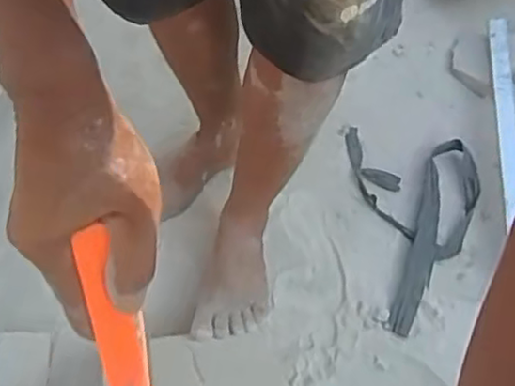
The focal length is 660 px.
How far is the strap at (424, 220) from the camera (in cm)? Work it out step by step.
Edge pixels: (355, 127), (404, 338)
Real span ≈ 33.5 cm
Span in pixels = sqrt((404 - 355)^2 + (338 - 127)^2) = 217 px
Depth = focal length * real span / span in pixels = 660 * 33.5 / 217 = 101.9 cm
